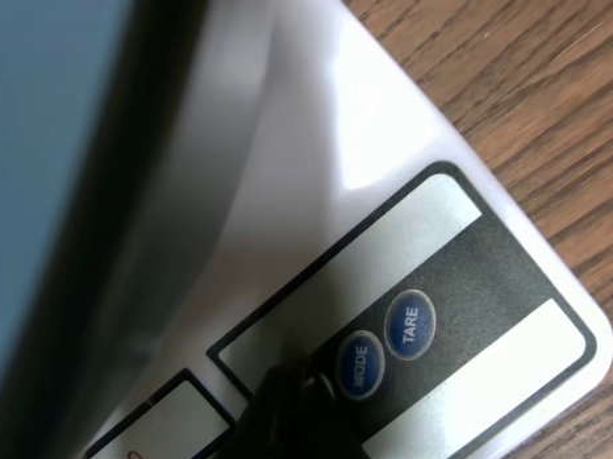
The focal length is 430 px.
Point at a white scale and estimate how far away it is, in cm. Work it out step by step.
Location: (386, 271)
Edges: (218, 242), (578, 398)
Apparent size = √((578 - 218)² + (398 - 242)²) = 392 px
Physical size ≈ 8.7 cm
Distance from the camera = focal length · physical size / apparent size = 430 · 8.7 / 392 = 9.5 cm
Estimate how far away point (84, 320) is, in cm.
10.1
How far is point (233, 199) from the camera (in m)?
0.095
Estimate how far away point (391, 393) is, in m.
0.095
